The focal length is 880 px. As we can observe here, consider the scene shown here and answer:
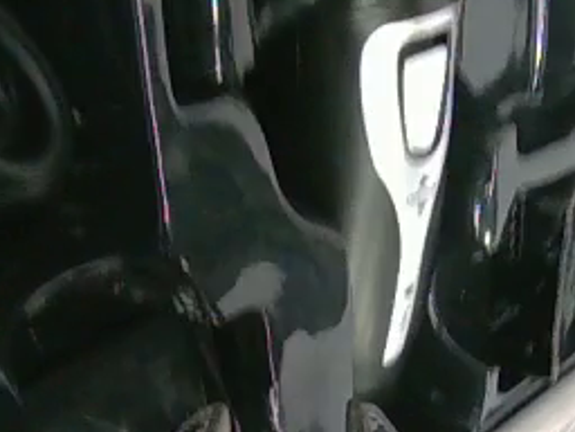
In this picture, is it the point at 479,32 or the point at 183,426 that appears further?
the point at 479,32

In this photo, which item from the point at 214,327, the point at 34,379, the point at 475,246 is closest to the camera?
the point at 34,379

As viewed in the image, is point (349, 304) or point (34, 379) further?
point (349, 304)

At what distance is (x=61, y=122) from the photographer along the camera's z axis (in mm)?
117

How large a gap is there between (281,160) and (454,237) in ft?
0.187

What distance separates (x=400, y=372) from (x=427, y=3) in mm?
82

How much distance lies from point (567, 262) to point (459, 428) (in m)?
0.049

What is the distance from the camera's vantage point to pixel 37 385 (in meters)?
0.119

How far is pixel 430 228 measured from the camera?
173mm

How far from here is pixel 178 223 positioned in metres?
0.125

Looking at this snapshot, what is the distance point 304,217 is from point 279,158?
1.1cm

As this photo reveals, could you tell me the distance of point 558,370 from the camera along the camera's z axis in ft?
0.741

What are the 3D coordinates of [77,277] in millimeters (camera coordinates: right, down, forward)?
(-29, 9, 122)

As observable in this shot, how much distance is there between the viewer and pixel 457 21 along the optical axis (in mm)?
159

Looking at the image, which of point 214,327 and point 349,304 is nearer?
point 214,327

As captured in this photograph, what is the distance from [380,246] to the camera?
0.534 ft

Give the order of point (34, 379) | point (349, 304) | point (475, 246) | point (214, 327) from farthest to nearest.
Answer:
point (475, 246) > point (349, 304) > point (214, 327) > point (34, 379)

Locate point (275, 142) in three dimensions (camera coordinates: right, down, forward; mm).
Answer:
(-2, -11, 140)

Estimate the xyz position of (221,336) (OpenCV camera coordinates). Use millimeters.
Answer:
(-11, 19, 140)

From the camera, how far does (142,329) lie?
13.1 cm

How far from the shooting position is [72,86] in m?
0.118

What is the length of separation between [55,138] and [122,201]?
1.2 cm

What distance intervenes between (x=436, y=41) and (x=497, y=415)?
10.0 cm
